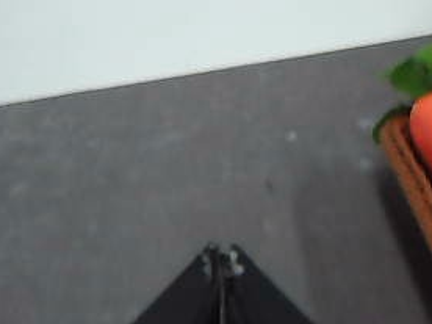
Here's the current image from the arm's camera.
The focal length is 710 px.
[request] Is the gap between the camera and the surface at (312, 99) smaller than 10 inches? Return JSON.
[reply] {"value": false}
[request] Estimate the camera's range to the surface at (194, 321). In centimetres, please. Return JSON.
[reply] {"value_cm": 10.0}
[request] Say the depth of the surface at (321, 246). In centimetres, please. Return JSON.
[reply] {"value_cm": 45.0}
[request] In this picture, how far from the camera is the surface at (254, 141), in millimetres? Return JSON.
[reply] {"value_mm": 594}
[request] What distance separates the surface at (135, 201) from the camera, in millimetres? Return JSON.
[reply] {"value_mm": 534}
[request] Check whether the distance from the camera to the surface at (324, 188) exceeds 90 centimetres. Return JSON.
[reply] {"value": false}
